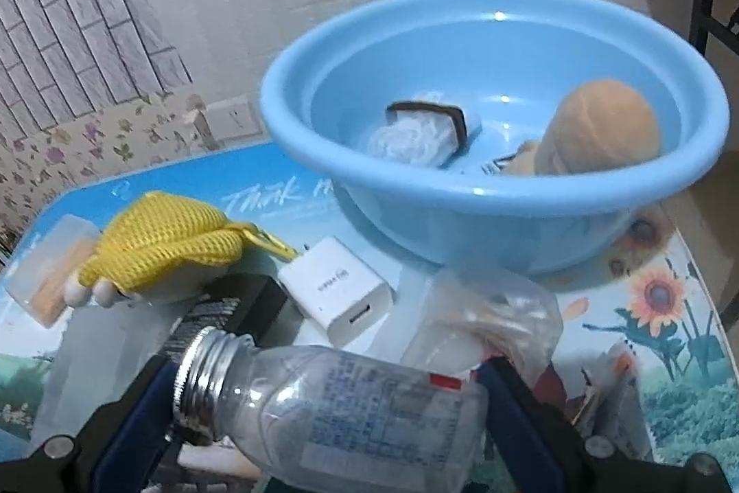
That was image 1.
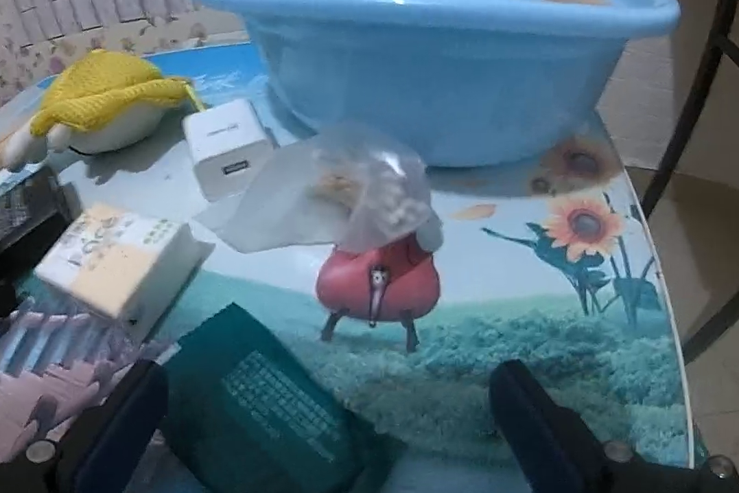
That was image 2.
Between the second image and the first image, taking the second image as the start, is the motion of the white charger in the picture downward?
yes
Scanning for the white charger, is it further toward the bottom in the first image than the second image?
yes
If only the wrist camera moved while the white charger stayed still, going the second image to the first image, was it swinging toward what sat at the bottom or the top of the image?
the top
